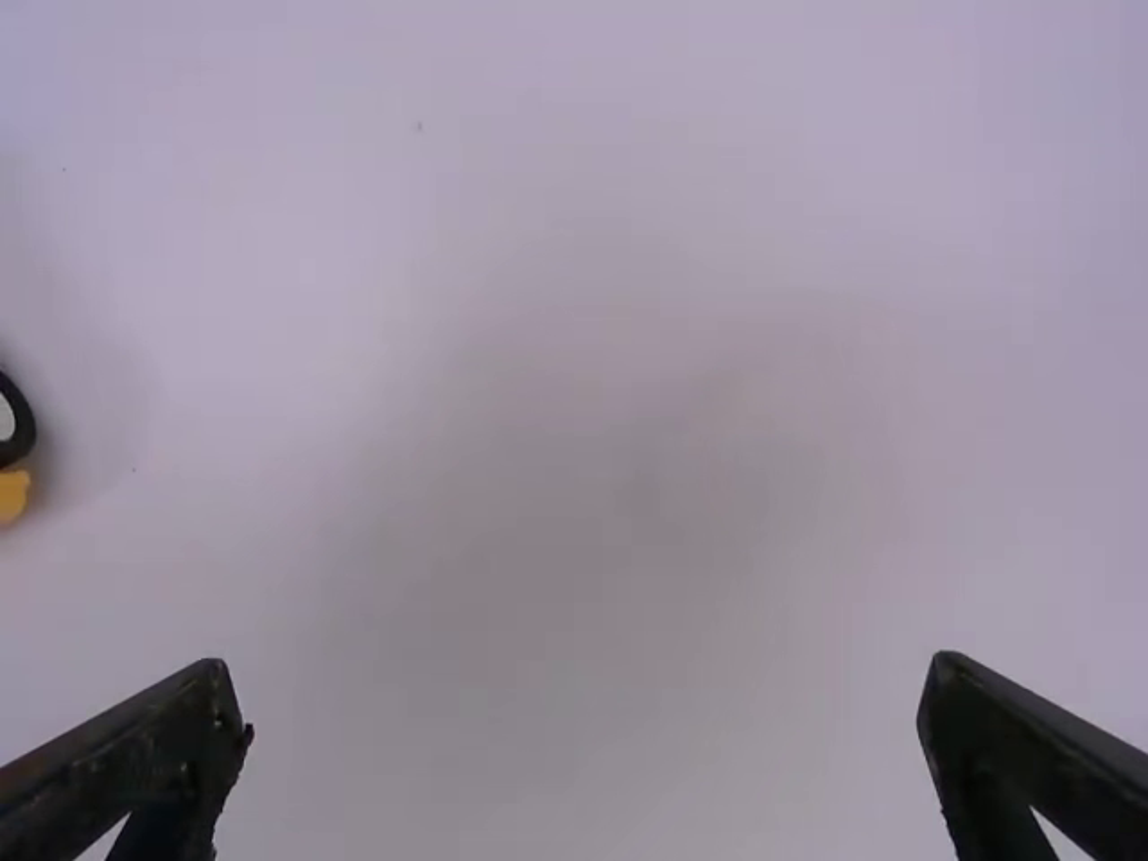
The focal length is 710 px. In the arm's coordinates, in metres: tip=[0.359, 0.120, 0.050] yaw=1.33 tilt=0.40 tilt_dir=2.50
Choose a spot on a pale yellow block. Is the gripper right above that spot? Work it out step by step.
Pale yellow block: at (13, 483)
Going straight down, the gripper lands at: (526, 549)
Gap right in the image ~ -0.109 m
Gap up in the image ~ 0.023 m
Image right, in the arm's axes = (cos(yaw), sin(yaw)) = (cos(1.33), sin(1.33)) = (0.238, 0.971)
Image up, in the arm's axes = (-sin(yaw), cos(yaw)) = (-0.971, 0.238)
Move = gap right * image right + gap up * image up = -0.109 * (0.238, 0.971) + 0.023 * (-0.971, 0.238) = (-0.048, -0.100) m
New position = tip + move = (0.359, 0.120) + (-0.048, -0.100) = (0.311, 0.020) m
Distance to move = sqrt((-0.048)**2 + (-0.100)**2) = 0.111 m
Lined up (within 0.02 m)? 0.111 >= 0.02, so no
